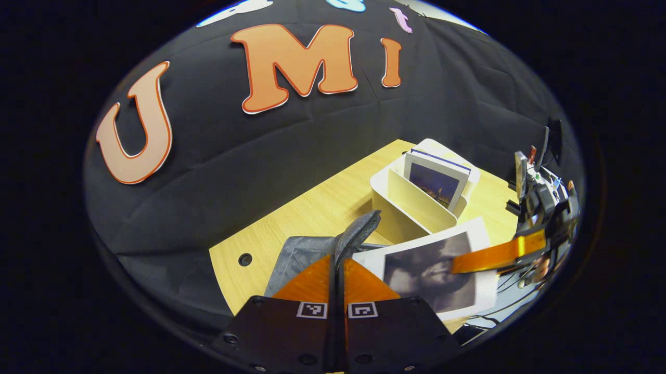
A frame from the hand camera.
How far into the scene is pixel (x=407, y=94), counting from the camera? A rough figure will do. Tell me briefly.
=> Around 65 cm.
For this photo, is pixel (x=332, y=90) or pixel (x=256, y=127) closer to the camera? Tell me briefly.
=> The nearer one is pixel (x=256, y=127).
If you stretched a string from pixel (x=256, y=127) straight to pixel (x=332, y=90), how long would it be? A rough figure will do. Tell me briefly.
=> ~27 cm
